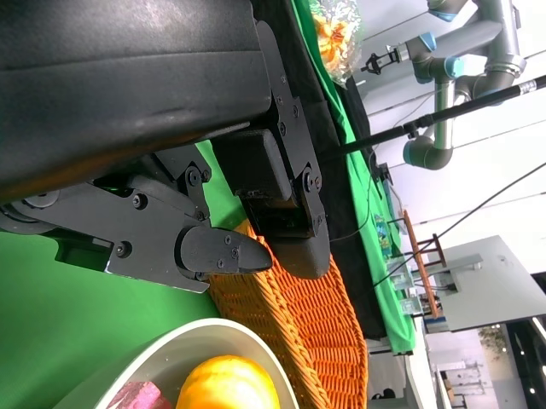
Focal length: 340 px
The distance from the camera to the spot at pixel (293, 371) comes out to 0.31 m.
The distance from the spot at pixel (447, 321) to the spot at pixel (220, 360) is 1.37 m.
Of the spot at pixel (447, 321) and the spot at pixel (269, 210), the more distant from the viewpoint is the spot at pixel (447, 321).
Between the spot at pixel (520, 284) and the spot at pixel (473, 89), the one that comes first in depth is the spot at pixel (520, 284).
